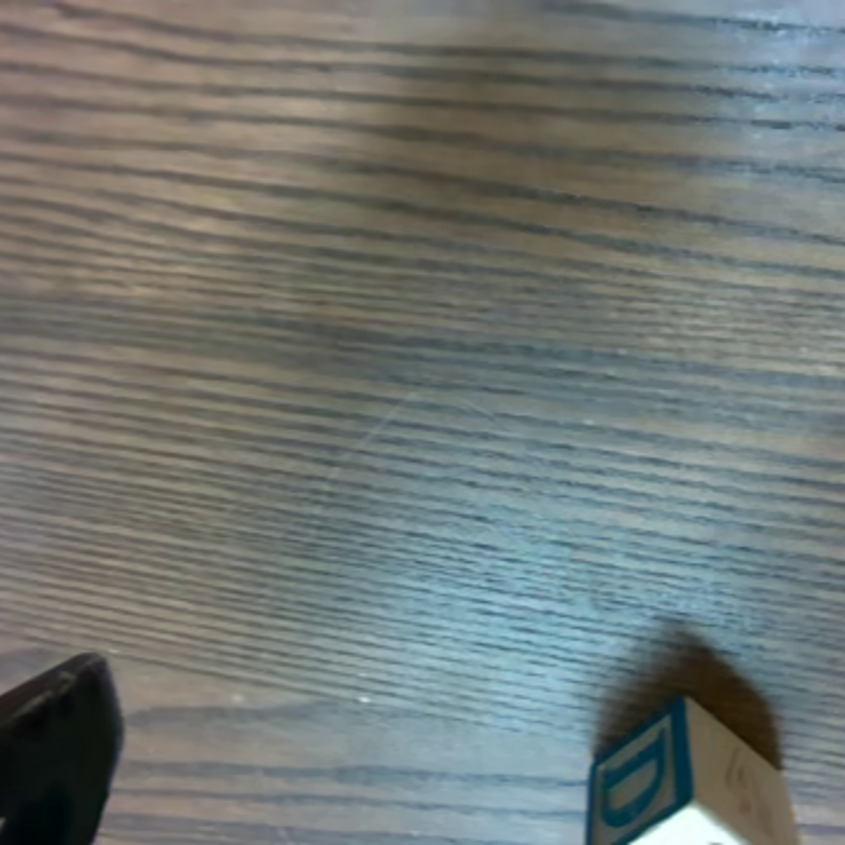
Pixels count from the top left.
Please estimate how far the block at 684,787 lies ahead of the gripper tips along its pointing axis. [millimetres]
27 mm.
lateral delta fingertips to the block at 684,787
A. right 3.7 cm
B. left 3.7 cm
A. right 3.7 cm
